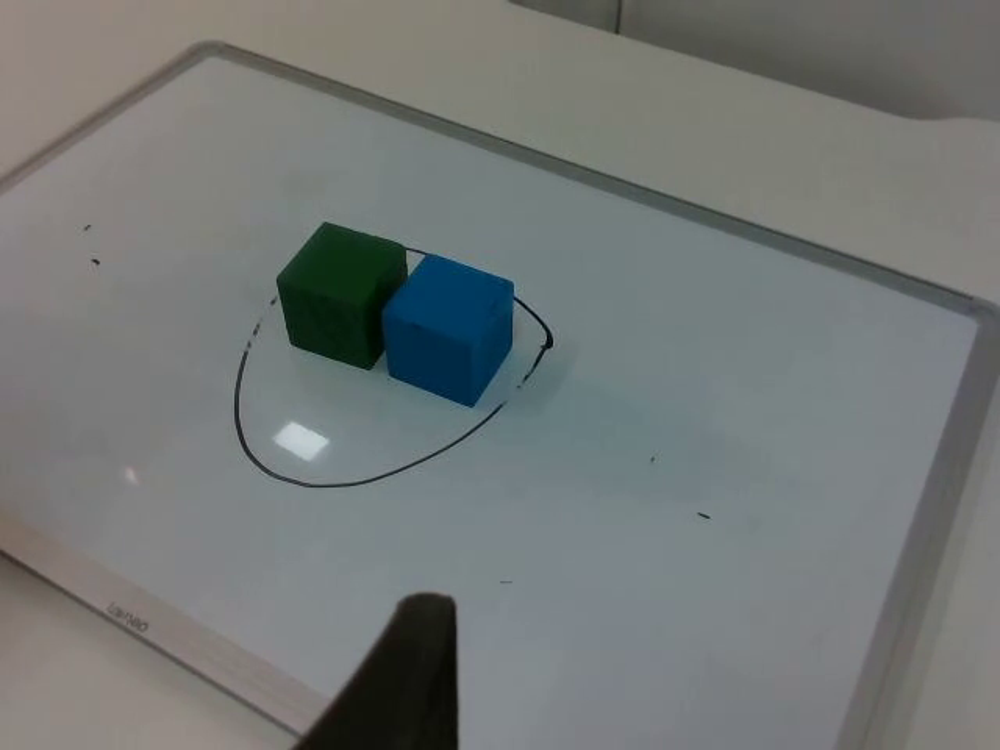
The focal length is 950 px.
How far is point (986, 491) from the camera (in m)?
0.462
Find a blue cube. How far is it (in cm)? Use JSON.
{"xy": [449, 319], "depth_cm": 45.8}
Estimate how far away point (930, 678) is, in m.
0.398
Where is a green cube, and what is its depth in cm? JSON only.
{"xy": [335, 288], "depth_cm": 47.3}
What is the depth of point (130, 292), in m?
0.545
